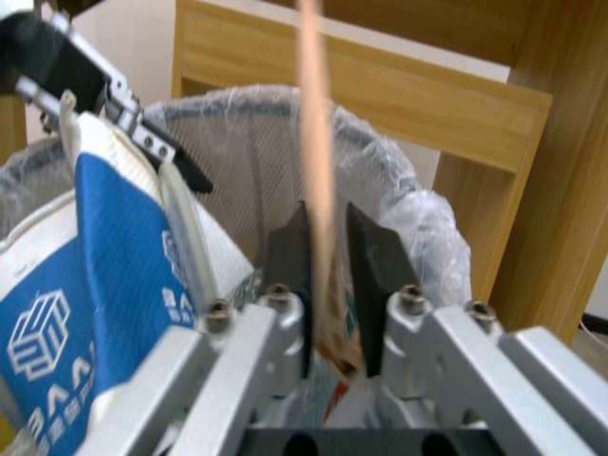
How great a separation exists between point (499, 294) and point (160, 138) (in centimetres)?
68.3

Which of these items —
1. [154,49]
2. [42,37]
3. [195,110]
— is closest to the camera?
[42,37]

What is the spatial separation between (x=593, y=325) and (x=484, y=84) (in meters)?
1.172

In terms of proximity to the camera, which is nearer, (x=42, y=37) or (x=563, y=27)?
(x=42, y=37)

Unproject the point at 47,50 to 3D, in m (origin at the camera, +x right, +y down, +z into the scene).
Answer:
(-0.130, -0.066, 0.153)

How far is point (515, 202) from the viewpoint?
1.609 ft

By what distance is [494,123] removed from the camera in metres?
0.465

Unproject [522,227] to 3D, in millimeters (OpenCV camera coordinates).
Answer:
(424, 1, 604)

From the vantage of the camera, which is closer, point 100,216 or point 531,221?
point 100,216

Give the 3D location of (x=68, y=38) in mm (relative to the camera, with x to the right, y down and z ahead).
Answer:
(-123, -72, 157)

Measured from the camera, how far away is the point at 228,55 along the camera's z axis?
49.4 centimetres

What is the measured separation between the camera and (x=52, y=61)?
0.504ft

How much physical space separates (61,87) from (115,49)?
1.127 metres

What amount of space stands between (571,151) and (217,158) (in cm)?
58.6

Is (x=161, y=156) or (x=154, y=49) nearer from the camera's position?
(x=161, y=156)

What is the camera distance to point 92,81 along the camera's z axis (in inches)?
6.46

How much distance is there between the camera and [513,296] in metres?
0.597

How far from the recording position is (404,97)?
0.473 m

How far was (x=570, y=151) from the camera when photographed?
51.7 centimetres

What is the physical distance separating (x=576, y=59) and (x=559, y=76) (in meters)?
0.035

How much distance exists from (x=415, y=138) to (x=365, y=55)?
4.82 inches

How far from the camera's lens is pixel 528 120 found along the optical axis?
1.507 feet

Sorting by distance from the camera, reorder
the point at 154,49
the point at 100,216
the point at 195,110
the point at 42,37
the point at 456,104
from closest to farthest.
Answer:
the point at 100,216, the point at 42,37, the point at 195,110, the point at 456,104, the point at 154,49
